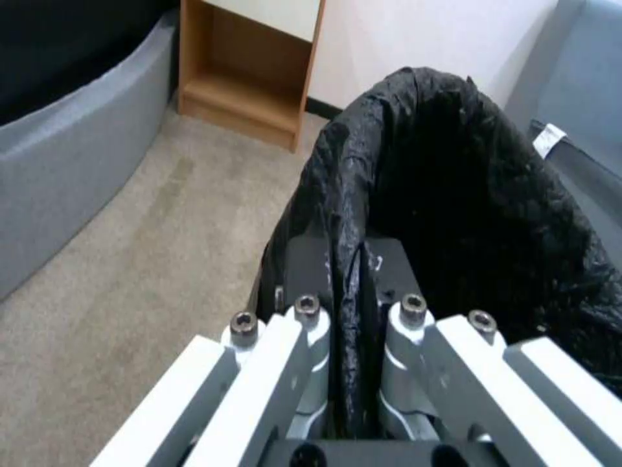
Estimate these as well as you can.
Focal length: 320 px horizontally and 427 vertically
> How much farther away does the spot at pixel (274,60) sit than the spot at pixel (199,281)?
Around 60.7 cm deeper.
> Report the depth value at the spot at pixel (112,379).
It's roughly 46.9 cm from the lens.
> Checking: how far is the spot at pixel (104,36) from my camera right now?
It's about 64.5 cm away.
> What depth would a depth sensor at the camera report for the spot at pixel (3,53)?
Somewhere near 44.4 cm.
> Please tell me the depth of the spot at pixel (512,28) as seen from the camera.
The depth is 119.1 cm.
